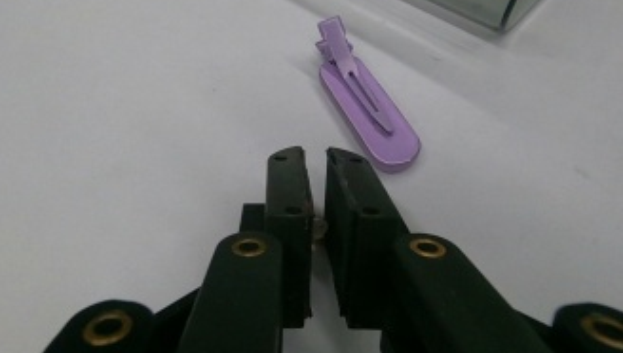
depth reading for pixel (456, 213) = 113 millimeters
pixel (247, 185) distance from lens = 119 millimeters
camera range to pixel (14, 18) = 163 millimeters
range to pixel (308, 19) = 153 millimeters
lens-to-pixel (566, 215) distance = 112 millimeters
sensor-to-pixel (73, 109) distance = 136 millimeters
